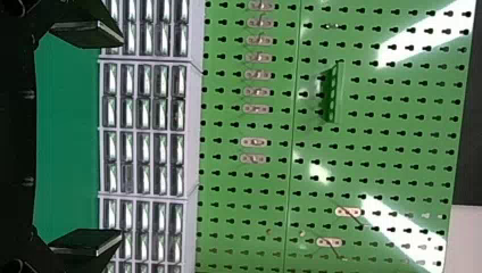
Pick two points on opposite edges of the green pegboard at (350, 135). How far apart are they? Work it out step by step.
Physical size ≈ 76.5 cm
Endpoints: (203, 134), (458, 137)
Size in pixels = sqrt((458 - 203)^2 + (137 - 134)^2) = 255 px
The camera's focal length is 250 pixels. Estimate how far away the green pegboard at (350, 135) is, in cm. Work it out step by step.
Depth = focal length * physical size / size in pixels = 250 * 76.5 / 255 = 75.0 cm
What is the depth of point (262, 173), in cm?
74.8
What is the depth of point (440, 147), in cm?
72.6
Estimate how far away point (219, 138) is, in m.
0.762
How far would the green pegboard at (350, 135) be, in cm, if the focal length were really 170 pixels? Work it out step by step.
Depth = focal length * physical size / size in pixels = 170 * 76.5 / 255 = 51.0 cm
